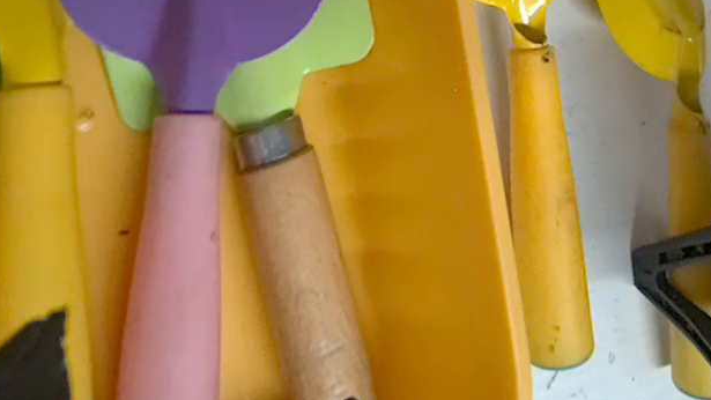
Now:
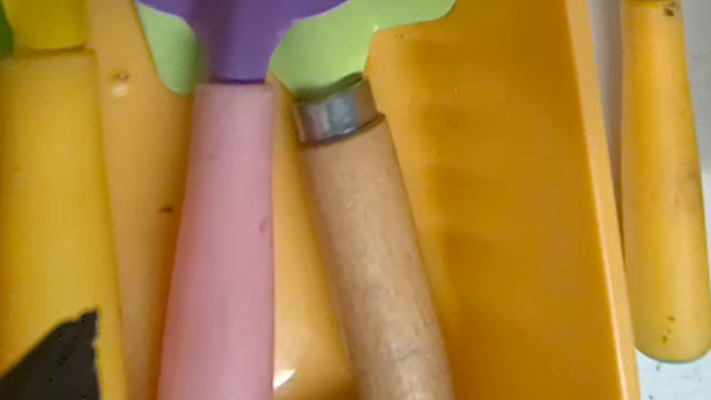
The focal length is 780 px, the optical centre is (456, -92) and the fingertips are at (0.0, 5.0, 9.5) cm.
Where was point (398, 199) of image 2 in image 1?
[325, 216]
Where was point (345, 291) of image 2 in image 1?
[280, 298]
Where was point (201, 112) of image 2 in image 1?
[159, 139]
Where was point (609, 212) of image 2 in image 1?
[505, 232]
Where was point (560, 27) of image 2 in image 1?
[459, 69]
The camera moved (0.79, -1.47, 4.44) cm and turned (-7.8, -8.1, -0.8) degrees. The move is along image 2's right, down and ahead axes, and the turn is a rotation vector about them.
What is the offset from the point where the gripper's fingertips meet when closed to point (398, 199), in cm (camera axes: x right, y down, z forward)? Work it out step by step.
Same point in image 1: (325, 216)
Lens distortion: small
Corrected for the turn = (325, 216) rotated by (7.8, 8.1, 0.8) degrees = (436, 94)
Shift in y = 94 − 199 = -105 px
Pixels from centre = 94 − (-92) = 186 px
Depth = (focal length × move down − pixels from centre × move ahead) ÷ shift = (780 × (-1.47) − 186 × 4.44) ÷ (-105) = (-1146.6 − 825.84) ÷ (-105) = -1972.44 ÷ (-105) = 18.8 cm
Right of the camera ≈ -1.4 cm
Down from the camera ≈ 6.6 cm
Offset = (right, down, depth) − fingertips = (-1.4, 6.6, 18.8) − (0.0, 5.0, 9.5) = (-1.4, 1.6, 9.3) cm
Would closing now pinch that exact spot? no
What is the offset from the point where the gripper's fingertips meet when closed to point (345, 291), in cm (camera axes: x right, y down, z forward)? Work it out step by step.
Same point in image 1: (280, 298)
Lens distortion: small
Corrected for the turn = (280, 298) rotated by (7.8, 8.1, 0.8) degrees = (395, 165)
Shift in y = 165 − 291 = -126 px
Pixels from centre = 165 − (-92) = 257 px
Depth = (focal length × move down − pixels from centre × move ahead) ÷ shift = (780 × (-1.47) − 257 × 4.44) ÷ (-126) = (-1146.6 − 1141.08) ÷ (-126) = -2287.68 ÷ (-126) = 18.2 cm
Right of the camera ≈ -2.6 cm
Down from the camera ≈ 8.4 cm
Offset = (right, down, depth) − fingertips = (-2.6, 8.4, 18.2) − (0.0, 5.0, 9.5) = (-2.6, 3.4, 8.7) cm
Would closing now pinch that exact spot? no
